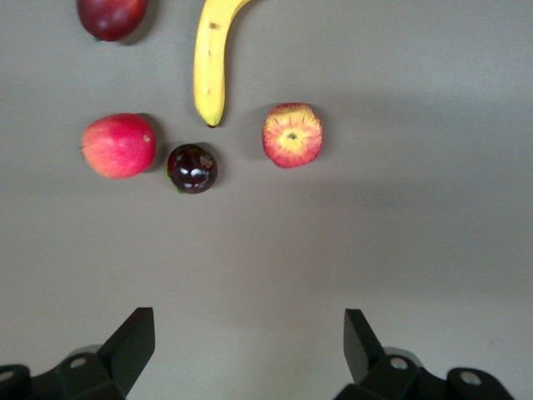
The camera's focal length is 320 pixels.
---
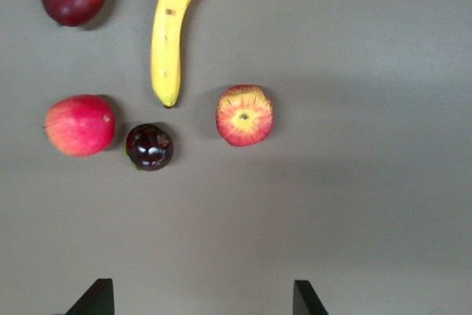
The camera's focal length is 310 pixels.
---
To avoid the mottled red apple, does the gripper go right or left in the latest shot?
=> right
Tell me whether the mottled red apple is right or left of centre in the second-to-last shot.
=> left
